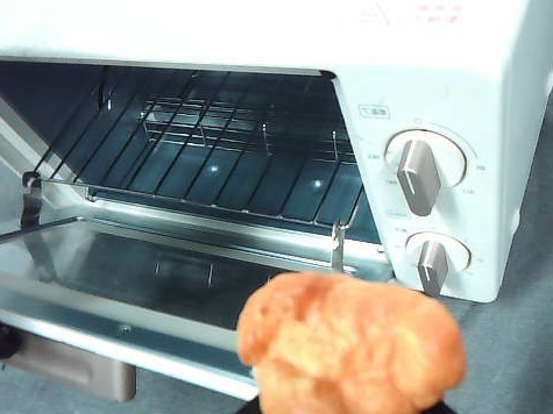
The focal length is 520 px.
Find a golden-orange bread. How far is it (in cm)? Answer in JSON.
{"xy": [351, 355], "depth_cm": 9.5}
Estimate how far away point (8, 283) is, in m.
0.278
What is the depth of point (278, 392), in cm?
9.5
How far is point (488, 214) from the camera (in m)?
0.252
